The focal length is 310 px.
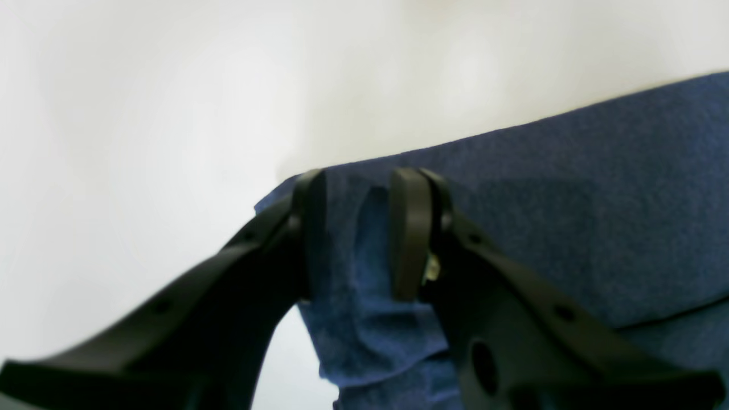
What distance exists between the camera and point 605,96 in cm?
14.6

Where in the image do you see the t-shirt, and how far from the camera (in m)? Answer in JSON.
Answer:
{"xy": [569, 200], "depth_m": 0.145}

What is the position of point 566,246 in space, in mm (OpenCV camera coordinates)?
(90, 17, 141)

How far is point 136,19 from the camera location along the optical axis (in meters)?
0.161

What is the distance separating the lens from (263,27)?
156mm

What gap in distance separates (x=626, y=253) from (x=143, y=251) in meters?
0.253

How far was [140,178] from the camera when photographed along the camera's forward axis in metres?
0.170

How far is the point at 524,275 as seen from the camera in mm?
72

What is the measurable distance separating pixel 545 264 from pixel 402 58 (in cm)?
11.8

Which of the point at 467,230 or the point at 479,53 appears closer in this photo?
the point at 467,230

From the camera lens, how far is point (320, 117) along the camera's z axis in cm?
15.9

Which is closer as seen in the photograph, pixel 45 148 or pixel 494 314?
pixel 494 314

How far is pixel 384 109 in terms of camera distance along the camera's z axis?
156mm

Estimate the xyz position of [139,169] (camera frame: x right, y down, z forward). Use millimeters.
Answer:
(-127, -21, 170)

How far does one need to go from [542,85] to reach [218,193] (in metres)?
0.174

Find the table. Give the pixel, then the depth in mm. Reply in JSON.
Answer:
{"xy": [143, 114], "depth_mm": 166}

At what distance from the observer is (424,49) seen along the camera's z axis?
0.151m

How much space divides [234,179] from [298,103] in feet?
0.174

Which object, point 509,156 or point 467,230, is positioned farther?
point 509,156
